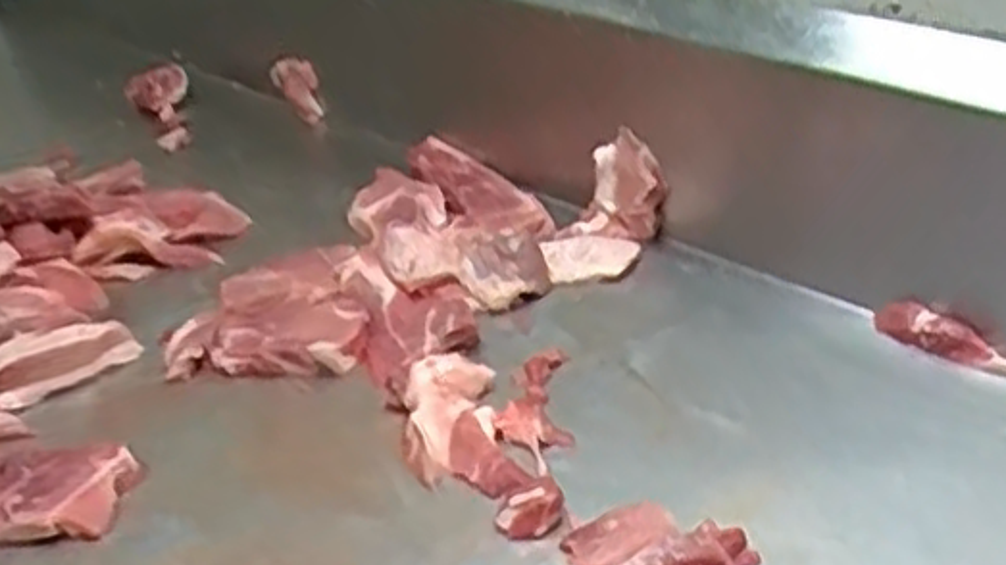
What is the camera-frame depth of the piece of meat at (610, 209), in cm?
94.7
